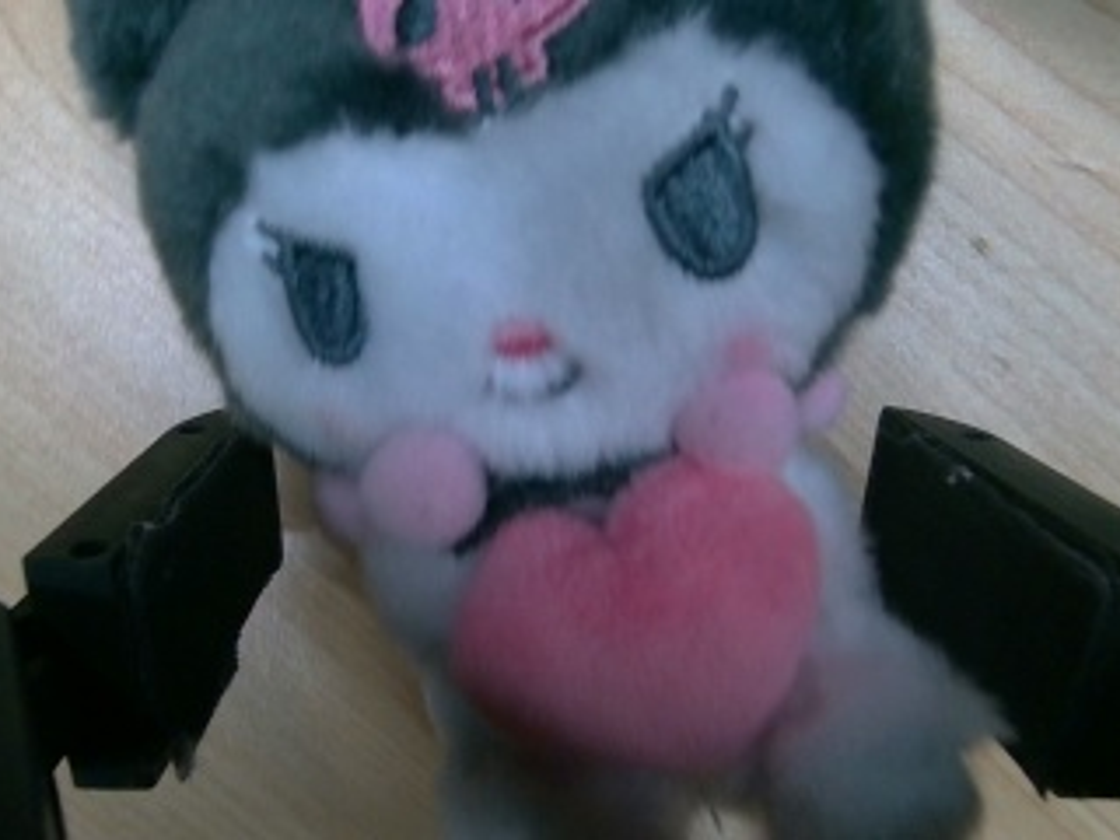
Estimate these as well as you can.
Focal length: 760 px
Q: How wide is the pink heart near (635, 624) from the gripper's point of view? A rough figure will do. Don't use digits.
A: One inch.
Q: Report the point-to-point distance between the pink heart near (635, 624) and the small plush doll near (533, 218). A rough figure will do. Don't use digits.
A: One inch.
Q: what is distance of the pink heart near (635, 624) to the camera
A rough figure will do. Don't use digits.
A: Two inches.
